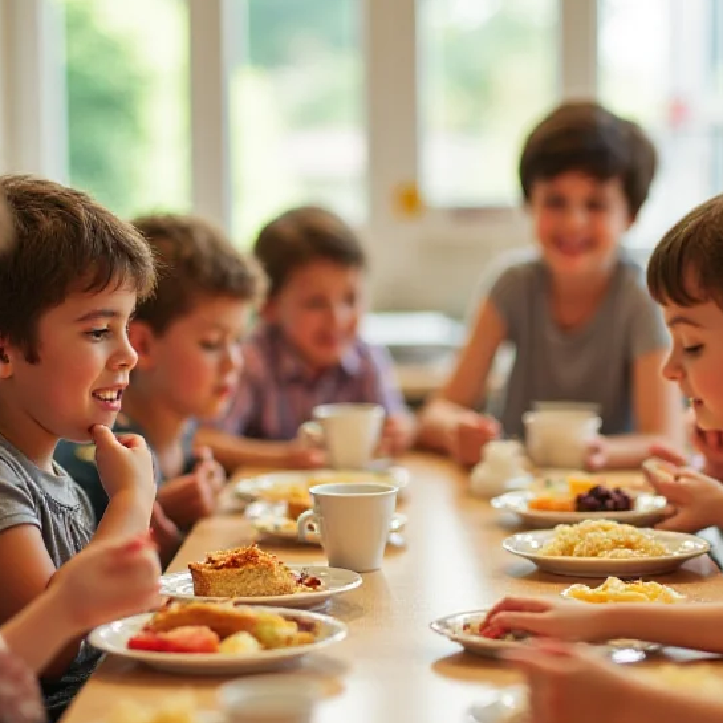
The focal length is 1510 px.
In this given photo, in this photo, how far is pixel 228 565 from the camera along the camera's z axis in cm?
151

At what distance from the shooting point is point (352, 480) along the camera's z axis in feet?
7.63

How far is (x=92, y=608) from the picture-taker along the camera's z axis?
1223 millimetres

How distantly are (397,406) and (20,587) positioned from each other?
1.81 meters

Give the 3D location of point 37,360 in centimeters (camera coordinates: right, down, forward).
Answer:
(-37, 0, 175)

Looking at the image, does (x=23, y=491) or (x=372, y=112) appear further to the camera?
(x=372, y=112)

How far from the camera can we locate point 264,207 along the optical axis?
184 inches

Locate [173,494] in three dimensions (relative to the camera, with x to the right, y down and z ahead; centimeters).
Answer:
(-27, 19, 219)

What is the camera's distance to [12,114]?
461 centimetres

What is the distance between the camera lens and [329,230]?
306 cm

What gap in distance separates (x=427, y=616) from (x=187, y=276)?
3.71ft

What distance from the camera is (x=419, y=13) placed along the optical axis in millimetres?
4531

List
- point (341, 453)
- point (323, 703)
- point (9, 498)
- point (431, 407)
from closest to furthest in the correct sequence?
point (323, 703)
point (9, 498)
point (341, 453)
point (431, 407)

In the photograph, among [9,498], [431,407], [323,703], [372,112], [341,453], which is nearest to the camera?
[323,703]

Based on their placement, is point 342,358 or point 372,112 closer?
point 342,358

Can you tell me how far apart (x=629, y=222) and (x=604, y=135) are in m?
0.21

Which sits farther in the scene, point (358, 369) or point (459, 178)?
point (459, 178)

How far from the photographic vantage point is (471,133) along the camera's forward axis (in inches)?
182

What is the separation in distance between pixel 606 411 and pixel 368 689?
6.57 ft

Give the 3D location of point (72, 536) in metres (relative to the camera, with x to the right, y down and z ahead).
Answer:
(-0.34, 0.21, 1.77)

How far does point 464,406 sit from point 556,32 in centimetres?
175

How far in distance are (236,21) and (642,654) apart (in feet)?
11.9

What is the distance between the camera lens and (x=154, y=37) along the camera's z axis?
4.64 metres
